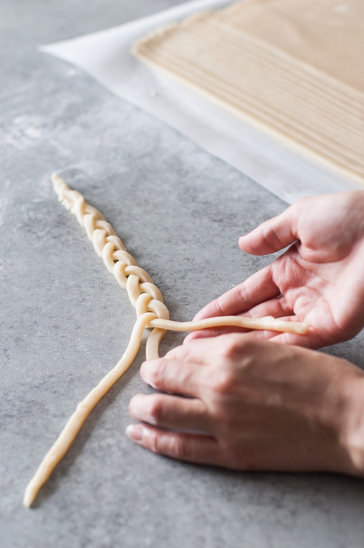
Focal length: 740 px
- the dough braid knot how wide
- Looks like 18mm.
